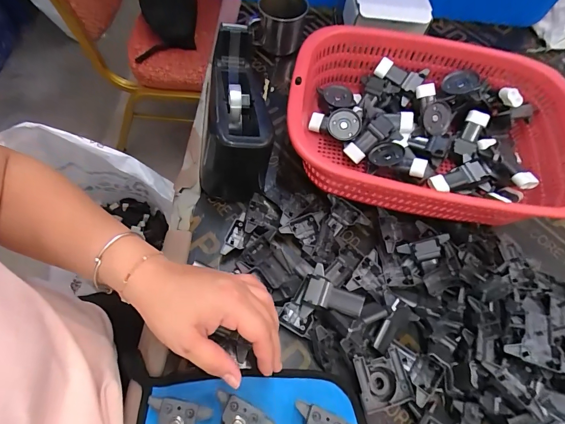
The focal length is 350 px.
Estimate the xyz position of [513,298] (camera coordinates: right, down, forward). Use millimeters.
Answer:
(241, 92, 387)

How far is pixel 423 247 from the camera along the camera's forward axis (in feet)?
1.342

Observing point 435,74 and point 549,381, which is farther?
point 435,74

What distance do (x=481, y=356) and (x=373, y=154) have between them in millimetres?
250

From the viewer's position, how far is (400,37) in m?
0.472

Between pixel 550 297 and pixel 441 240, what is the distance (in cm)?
13.5

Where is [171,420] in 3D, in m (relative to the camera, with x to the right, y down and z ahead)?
(-0.098, 0.184, 0.297)

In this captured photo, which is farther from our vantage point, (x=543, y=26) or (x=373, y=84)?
(x=543, y=26)

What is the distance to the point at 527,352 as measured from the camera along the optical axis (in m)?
0.361

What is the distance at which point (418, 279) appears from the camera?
0.401m

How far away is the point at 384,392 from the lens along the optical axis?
1.152ft

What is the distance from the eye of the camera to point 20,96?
1.530m

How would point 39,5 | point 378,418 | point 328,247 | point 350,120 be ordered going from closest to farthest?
point 378,418 → point 328,247 → point 350,120 → point 39,5

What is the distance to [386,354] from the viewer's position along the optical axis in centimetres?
35.8

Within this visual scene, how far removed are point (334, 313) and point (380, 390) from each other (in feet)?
0.288

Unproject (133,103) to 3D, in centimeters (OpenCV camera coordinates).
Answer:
(-45.6, -33.2, 101.9)

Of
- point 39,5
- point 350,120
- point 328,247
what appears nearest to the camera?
point 328,247

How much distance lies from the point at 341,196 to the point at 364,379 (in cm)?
20.4

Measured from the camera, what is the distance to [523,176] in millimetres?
425

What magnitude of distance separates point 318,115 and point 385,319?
0.271 metres

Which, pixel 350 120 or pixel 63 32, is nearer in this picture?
pixel 350 120

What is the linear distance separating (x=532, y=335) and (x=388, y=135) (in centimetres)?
26.0

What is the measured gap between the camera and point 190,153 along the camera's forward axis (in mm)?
449
